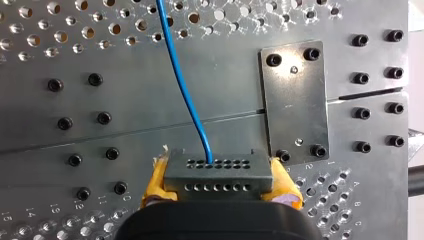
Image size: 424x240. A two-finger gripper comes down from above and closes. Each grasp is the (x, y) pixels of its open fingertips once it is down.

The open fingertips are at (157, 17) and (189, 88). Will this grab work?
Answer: Yes

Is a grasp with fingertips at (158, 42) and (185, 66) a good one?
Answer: No

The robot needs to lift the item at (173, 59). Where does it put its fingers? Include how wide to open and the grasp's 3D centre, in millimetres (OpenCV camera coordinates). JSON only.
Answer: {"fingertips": [[155, 59], [189, 49]], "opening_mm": 26, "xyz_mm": [-31, -56, 226]}

